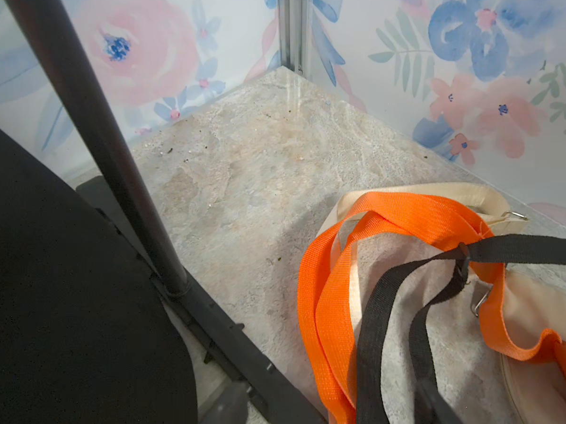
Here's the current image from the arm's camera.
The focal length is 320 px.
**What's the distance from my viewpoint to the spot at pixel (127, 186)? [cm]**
~18.8 cm

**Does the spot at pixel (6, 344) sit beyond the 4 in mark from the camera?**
yes

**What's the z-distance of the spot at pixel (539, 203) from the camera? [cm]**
~38.5 cm

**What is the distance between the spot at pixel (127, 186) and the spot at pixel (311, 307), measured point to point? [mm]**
~147 mm

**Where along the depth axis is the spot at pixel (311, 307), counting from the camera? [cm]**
~24.8 cm

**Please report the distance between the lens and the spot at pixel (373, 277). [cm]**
~29.5 cm

